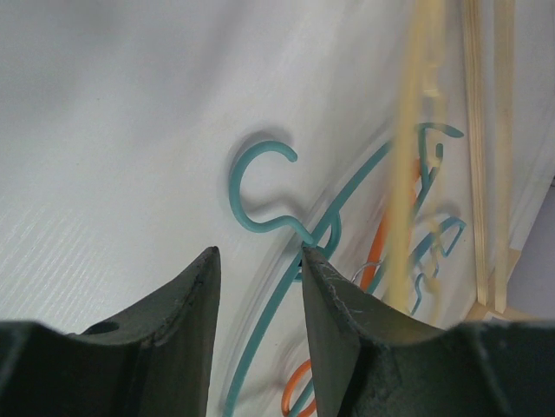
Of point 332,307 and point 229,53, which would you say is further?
point 229,53

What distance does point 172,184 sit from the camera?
0.650 ft

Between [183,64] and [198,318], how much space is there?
13.9 cm

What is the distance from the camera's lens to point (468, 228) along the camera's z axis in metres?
0.54

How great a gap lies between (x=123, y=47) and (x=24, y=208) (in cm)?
8.2

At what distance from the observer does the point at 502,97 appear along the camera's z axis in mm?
401

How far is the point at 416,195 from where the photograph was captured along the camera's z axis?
38.8 centimetres

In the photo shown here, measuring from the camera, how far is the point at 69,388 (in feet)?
0.13

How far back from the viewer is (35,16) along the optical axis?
13.9 centimetres

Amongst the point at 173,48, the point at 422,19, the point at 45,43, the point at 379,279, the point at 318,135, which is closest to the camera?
the point at 45,43

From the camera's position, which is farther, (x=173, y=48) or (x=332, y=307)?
(x=173, y=48)

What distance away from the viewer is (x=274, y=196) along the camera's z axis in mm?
254

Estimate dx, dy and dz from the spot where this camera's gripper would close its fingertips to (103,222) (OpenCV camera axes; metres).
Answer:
(-0.078, -0.011, 0.028)

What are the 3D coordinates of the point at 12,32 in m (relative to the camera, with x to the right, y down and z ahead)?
(-0.100, -0.066, 0.136)

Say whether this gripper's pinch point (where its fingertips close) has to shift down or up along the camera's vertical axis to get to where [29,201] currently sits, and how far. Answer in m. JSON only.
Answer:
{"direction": "up", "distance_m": 0.021}

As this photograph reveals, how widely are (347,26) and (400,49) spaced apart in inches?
2.94

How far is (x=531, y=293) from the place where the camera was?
81.6 cm

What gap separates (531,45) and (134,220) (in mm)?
593

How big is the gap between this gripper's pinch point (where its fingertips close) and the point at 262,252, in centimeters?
11.1

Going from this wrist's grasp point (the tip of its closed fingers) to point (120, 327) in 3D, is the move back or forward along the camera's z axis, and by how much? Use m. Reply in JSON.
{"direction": "back", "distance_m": 0.078}

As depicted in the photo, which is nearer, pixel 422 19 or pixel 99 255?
pixel 99 255

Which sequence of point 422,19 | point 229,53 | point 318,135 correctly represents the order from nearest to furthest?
point 229,53, point 318,135, point 422,19

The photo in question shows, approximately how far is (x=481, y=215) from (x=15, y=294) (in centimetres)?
54.6

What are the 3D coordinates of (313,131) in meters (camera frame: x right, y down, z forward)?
(0.025, -0.054, 0.264)

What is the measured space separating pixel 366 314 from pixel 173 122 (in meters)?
0.15

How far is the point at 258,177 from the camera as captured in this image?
9.43 inches

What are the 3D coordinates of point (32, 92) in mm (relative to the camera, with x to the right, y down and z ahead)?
(-98, -46, 144)
